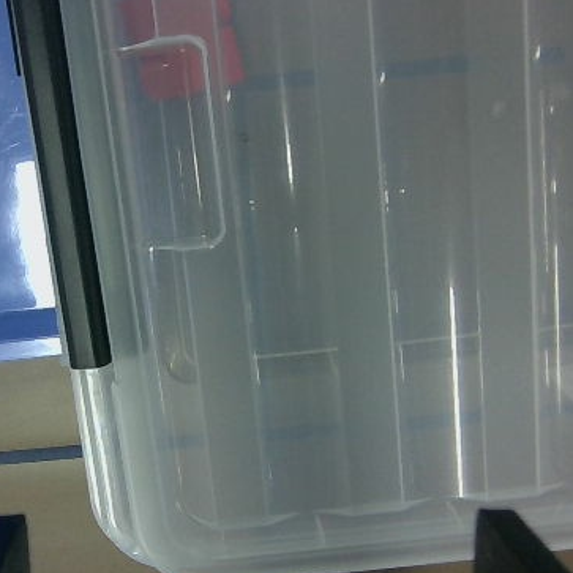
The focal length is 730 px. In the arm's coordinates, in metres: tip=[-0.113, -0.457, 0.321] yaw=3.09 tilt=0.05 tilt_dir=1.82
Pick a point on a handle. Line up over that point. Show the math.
Handle: at (56, 153)
Where the gripper would land: (205, 273)
Error right in the image ≈ -0.062 m
Error up in the image ≈ 0.081 m
Image right, in the arm's axes = (cos(yaw), sin(yaw)) = (cos(3.09), sin(3.09)) = (-0.999, 0.052)
Image up, in the arm's axes = (-sin(yaw), cos(yaw)) = (-0.052, -0.999)
Move = error right × image right + error up × image up = -0.062 × (-0.999, 0.052) + 0.081 × (-0.052, -0.999) = (0.058, -0.084) m
Target = tip + move = (-0.113, -0.457) + (0.058, -0.084) = (-0.055, -0.541) m
Distance to move = √(0.058² + (-0.084)²) = 0.102 m
Lined up already (within 0.02 m)? 0.102 ≥ 0.02, so no
